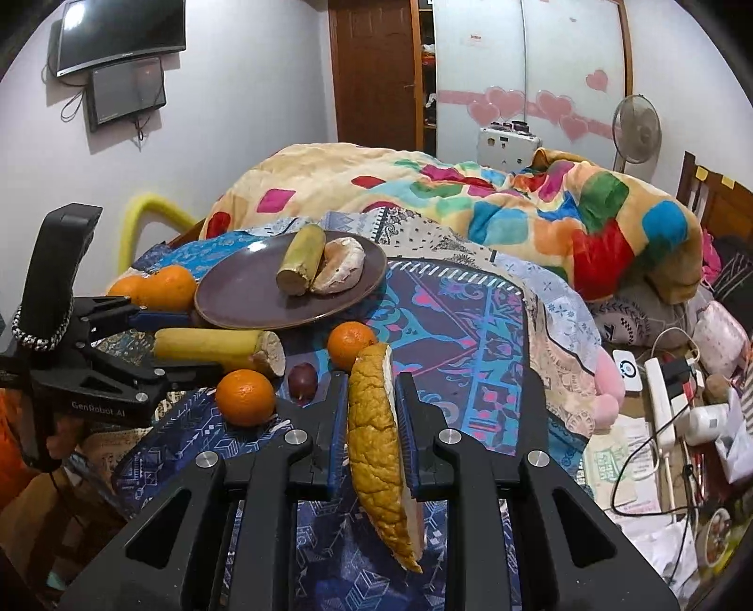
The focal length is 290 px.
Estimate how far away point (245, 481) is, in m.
0.061
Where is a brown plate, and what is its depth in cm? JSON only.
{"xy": [239, 293], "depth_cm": 27.5}
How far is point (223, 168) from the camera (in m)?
1.429
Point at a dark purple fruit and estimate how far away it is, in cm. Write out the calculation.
Pixel: (301, 378)
Edges: (302, 363), (302, 401)
Apparent size = 401 - 363 = 38 px
Real size ≈ 2.5 cm
Depth = focal length * real size / apparent size = 290 * 2.5 / 38 = 19.1 cm
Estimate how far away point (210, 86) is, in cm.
108.5
